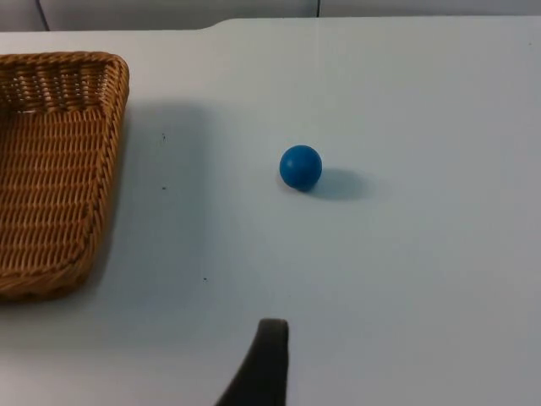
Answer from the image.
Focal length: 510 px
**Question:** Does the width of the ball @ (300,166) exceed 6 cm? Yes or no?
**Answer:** no

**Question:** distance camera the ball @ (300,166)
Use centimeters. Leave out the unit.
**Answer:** 47.5

